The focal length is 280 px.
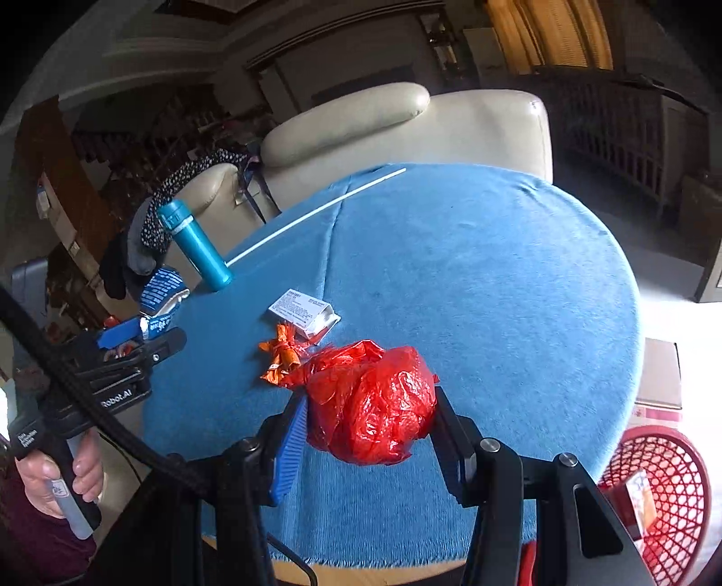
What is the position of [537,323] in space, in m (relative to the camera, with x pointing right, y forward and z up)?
(0.166, 0.232, -0.006)

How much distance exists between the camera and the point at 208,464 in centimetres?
6.7

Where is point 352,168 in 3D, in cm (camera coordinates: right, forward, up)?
(-3.9, 73.0, 43.7)

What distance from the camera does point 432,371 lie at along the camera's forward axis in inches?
9.52

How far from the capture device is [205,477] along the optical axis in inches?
2.43

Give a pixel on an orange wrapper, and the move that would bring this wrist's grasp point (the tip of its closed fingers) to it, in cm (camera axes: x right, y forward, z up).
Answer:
[282, 354], offset (-9.3, 16.5, -0.5)

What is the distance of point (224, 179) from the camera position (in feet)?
2.671

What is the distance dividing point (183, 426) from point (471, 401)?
1.163 feet

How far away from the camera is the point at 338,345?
1.003 feet

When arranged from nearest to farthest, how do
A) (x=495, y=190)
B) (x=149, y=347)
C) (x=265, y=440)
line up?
(x=265, y=440) < (x=149, y=347) < (x=495, y=190)

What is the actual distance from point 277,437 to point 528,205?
1.533 feet

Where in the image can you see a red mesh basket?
[663, 487]

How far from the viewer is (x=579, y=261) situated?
0.843 feet

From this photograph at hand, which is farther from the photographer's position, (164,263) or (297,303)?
(164,263)

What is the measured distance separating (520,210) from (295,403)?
0.432 meters

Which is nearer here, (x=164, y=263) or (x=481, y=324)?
(x=481, y=324)

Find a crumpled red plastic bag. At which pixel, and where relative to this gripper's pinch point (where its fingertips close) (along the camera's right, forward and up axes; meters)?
[372, 405], offset (0.001, -0.034, 0.005)

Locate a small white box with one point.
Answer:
[302,311]

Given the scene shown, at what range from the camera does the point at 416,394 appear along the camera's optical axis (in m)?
0.100

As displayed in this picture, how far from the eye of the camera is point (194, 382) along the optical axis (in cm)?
35.3

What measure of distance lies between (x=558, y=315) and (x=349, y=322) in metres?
0.233

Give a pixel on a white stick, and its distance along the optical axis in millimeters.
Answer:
(316, 211), 652 millimeters
